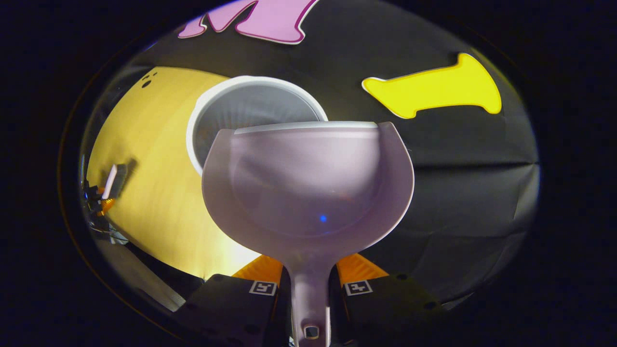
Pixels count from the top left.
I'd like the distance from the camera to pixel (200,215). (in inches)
Pixel (200,215) sits about 13.5 inches away.
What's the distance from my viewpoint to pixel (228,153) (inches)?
That's 6.4 inches.
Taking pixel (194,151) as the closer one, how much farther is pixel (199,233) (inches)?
6.3 inches farther.
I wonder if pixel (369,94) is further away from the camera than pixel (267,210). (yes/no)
Yes
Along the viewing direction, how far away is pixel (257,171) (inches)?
Maybe 6.6 inches.
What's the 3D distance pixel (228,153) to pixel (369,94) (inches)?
Roughly 13.5 inches.
